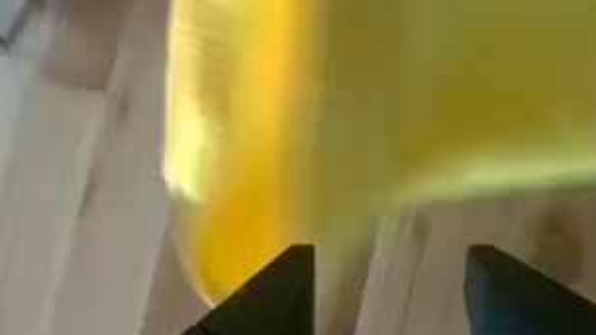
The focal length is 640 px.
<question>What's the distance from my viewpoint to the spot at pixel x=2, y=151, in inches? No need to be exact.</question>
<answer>12 in</answer>
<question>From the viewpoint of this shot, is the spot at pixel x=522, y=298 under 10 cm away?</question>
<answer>yes</answer>
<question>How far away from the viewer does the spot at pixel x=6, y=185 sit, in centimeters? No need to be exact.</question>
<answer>30 cm</answer>
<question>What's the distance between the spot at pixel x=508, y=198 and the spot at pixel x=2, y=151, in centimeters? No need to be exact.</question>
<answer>23 cm</answer>
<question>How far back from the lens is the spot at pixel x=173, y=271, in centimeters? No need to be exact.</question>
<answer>27 cm</answer>
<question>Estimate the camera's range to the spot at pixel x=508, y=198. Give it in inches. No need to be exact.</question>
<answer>9 in</answer>
